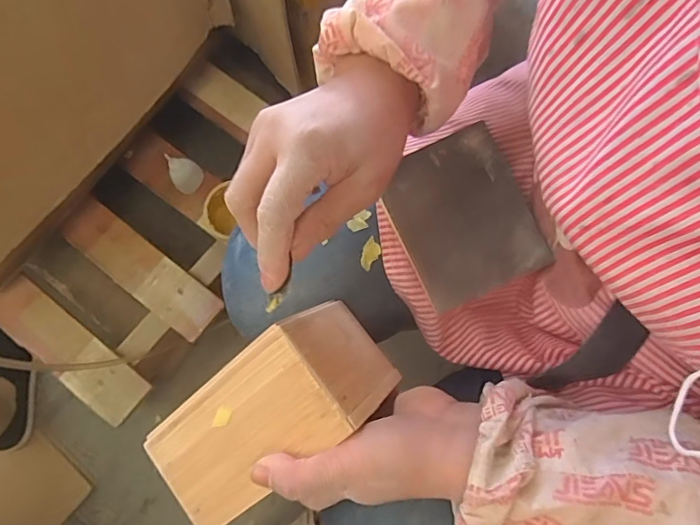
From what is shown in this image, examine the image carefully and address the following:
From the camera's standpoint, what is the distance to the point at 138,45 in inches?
24.46

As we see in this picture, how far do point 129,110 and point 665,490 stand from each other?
0.675 metres

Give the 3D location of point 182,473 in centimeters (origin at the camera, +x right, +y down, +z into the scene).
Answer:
(-11.3, 14.3, 33.9)

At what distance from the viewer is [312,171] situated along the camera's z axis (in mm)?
269

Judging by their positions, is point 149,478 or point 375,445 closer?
point 375,445

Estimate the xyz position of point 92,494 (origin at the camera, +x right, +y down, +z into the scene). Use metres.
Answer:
(-0.411, 0.370, 0.799)

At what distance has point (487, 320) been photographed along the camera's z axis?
0.432m

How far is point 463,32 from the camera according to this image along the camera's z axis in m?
0.304

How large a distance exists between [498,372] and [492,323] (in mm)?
51

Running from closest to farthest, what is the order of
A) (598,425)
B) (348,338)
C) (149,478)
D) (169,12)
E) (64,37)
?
(598,425)
(348,338)
(64,37)
(169,12)
(149,478)

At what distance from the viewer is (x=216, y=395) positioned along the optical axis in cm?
32.2

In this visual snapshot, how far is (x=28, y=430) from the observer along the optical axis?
2.676 feet

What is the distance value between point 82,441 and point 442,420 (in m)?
0.730

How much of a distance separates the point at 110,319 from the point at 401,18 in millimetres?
747

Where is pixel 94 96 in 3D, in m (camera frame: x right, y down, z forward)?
(-0.310, -0.201, 0.608)

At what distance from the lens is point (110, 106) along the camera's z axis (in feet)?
2.073

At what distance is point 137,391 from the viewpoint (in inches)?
27.13

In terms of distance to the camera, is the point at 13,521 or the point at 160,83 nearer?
the point at 160,83

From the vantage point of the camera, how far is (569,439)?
27.8cm

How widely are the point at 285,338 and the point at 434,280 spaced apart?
0.133 metres

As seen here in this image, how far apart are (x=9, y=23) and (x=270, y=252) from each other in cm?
42.8

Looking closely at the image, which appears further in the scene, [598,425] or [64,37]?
[64,37]

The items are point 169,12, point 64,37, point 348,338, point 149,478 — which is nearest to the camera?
point 348,338
